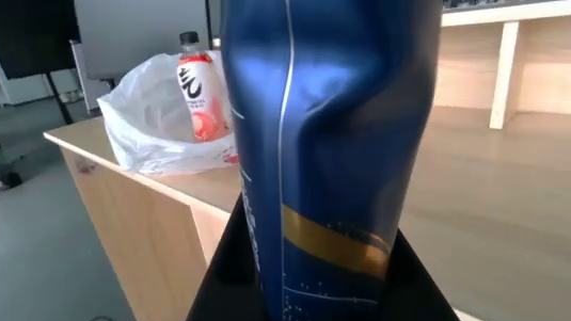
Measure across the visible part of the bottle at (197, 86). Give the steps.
Real span ≈ 6.5 cm
Edges: (182, 91), (219, 80)
Span in pixels = sqrt((219 - 182)^2 + (91 - 80)^2) = 39 px
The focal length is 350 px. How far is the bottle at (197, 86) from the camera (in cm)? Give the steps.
Distance from the camera = focal length * real span / span in pixels = 350 * 6.5 / 39 = 58.3 cm
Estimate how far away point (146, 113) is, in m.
0.591
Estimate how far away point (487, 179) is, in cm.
41.4
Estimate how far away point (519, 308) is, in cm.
26.2
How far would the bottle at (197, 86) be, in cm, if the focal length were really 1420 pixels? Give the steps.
Distance from the camera = focal length * real span / span in pixels = 1420 * 6.5 / 39 = 236.7 cm
